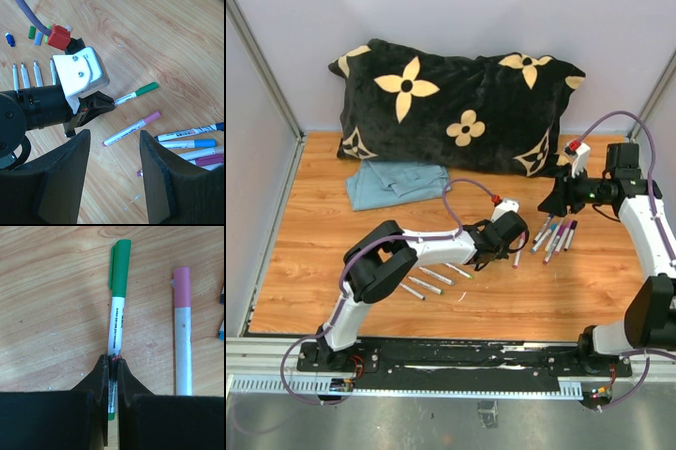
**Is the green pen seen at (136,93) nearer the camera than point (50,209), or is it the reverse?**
Point (50,209)

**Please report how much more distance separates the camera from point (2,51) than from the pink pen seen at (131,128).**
6.8 in

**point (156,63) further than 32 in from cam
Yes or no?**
No

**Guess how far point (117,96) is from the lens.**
14.0 in

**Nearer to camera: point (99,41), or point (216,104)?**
Point (216,104)

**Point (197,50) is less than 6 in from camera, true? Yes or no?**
No

